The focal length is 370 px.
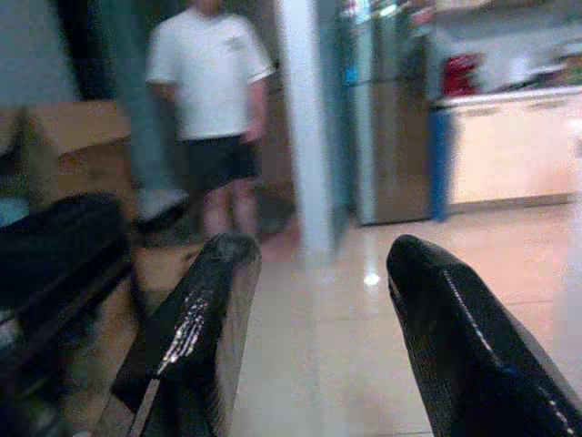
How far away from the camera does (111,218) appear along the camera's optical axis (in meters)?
0.96

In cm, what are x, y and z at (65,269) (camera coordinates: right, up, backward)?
(-51.2, -11.5, -83.2)

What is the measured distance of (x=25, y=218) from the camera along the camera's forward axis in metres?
0.93

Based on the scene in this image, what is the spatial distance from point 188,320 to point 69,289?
952 millimetres

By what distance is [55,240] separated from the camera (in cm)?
82.5

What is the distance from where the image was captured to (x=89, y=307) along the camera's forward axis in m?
0.90

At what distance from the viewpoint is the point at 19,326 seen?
0.75 m

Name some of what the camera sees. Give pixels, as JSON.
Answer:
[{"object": "white pillar", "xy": [305, 119]}, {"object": "person", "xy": [214, 119]}]

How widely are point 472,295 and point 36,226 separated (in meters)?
1.03

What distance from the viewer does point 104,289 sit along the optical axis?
937mm

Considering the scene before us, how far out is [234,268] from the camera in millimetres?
76

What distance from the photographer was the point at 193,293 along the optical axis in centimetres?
6.8

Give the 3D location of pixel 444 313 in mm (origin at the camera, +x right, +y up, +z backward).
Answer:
(29, -18, -71)
